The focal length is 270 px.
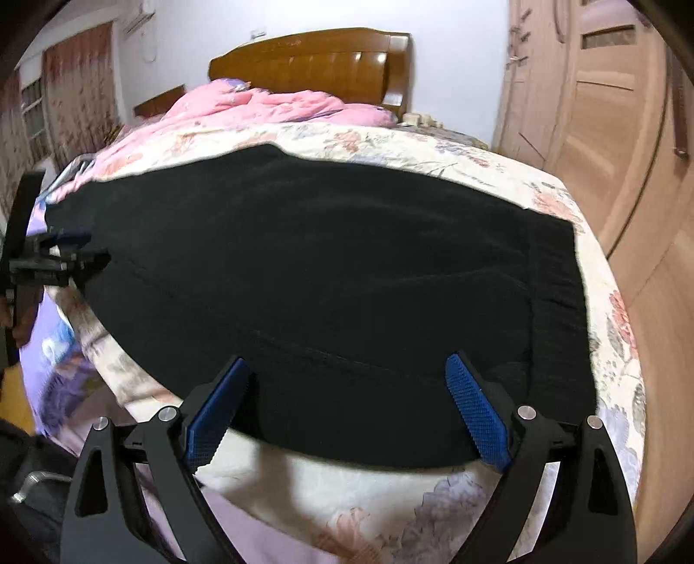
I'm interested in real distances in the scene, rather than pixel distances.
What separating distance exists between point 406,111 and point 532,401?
1.892m

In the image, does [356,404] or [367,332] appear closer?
[356,404]

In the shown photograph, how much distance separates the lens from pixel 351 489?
101 mm

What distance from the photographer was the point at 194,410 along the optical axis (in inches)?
2.77

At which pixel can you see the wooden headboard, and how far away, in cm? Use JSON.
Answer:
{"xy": [321, 61], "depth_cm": 133.4}

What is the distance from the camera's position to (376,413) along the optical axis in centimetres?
11.7

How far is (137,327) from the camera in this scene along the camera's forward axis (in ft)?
0.492

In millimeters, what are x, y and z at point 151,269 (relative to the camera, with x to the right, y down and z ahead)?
(-170, -16, 185)

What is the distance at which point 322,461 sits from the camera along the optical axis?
111mm

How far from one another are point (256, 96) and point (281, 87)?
0.337m

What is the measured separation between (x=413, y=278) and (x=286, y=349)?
0.086m

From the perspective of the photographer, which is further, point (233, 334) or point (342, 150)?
point (342, 150)

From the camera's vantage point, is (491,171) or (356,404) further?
(491,171)

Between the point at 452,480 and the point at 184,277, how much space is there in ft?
0.716

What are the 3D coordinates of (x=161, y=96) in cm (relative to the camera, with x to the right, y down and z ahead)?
(-233.6, -238.1, 205.8)

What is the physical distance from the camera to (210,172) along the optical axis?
297mm

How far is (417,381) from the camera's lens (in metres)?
0.123

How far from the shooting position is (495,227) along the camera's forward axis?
18.9 centimetres

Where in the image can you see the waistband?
(560, 304)

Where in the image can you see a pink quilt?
[269, 104]
